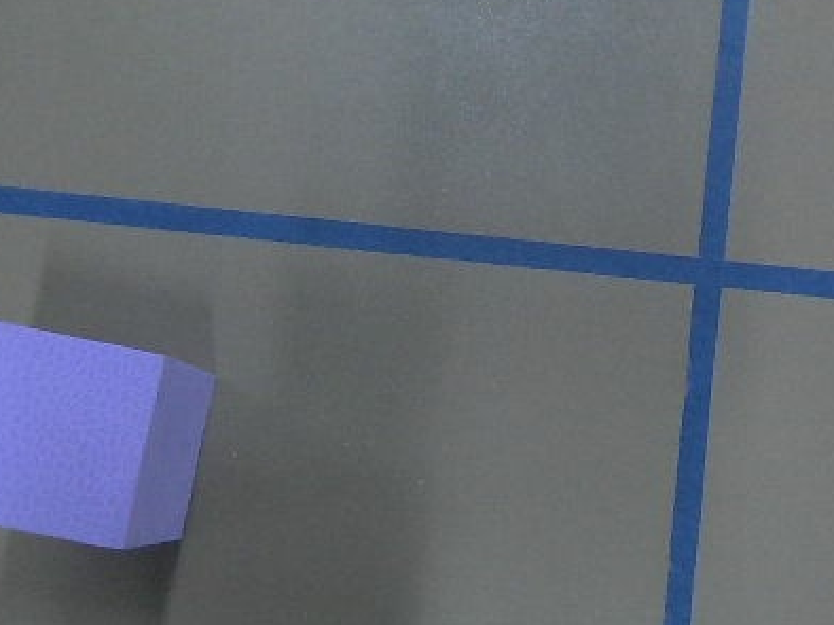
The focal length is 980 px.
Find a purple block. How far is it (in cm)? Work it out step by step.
Pixel: (75, 435)
Edge pixels: (53, 534), (92, 341)
Size in the image = sqrt((92 - 53)^2 + (534 - 341)^2) = 197 px
Actual size: about 5.9 cm
Depth = focal length * actual size / size in the image = 980 * 5.9 / 197 = 29.4 cm
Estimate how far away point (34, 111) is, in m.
0.362
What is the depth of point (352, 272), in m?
0.359
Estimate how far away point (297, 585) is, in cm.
35.1
